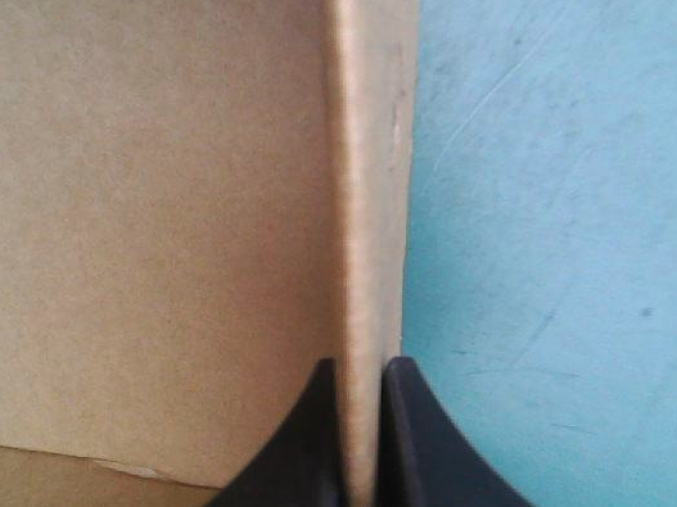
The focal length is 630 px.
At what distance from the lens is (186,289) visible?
0.640ft

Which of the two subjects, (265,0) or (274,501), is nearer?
(274,501)

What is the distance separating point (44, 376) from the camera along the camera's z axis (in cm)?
20.7

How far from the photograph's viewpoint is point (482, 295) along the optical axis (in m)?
0.25

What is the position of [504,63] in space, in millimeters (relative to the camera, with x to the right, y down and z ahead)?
(63, -72, 238)

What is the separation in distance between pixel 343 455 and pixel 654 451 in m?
0.22

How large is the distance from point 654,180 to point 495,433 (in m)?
0.12

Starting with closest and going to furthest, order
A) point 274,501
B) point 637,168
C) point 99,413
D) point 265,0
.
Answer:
point 274,501
point 265,0
point 99,413
point 637,168

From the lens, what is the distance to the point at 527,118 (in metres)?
0.24

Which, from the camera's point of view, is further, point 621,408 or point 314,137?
point 621,408

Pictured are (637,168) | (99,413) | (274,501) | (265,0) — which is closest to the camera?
(274,501)

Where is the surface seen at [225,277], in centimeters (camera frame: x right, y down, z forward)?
(-3.4, 0.7, 19.3)

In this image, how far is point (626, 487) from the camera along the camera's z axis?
26.1 cm

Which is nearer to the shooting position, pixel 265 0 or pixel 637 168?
pixel 265 0

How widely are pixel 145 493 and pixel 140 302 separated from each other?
0.06 meters

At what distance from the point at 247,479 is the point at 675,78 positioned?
0.23 meters

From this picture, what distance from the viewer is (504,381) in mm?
259

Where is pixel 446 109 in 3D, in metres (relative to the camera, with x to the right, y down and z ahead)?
(0.042, -0.056, 0.243)

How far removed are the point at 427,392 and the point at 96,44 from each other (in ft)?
0.45

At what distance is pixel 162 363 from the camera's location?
202mm

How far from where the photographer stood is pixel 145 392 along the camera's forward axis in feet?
0.67

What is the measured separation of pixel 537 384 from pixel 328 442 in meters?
0.19

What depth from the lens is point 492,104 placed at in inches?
9.50
